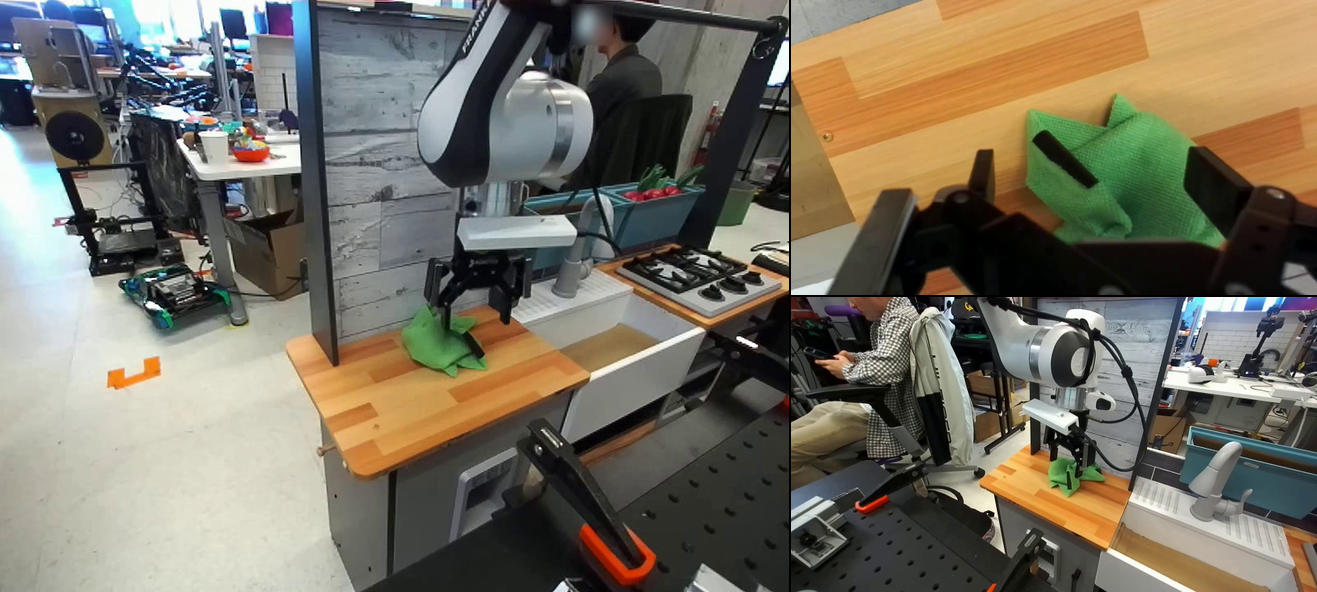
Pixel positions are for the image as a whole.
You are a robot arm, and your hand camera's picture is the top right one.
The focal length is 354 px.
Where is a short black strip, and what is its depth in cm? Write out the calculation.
Location: (1065, 159)
Edge pixels: (1037, 133), (1091, 186)
Apparent size = √((1091 - 1037)² + (186 - 133)²) = 76 px
Physical size ≈ 4.7 cm
Distance = focal length · physical size / apparent size = 354 · 4.7 / 76 = 21.9 cm
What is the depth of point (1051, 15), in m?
0.221
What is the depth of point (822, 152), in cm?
34.1
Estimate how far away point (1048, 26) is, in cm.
22.3
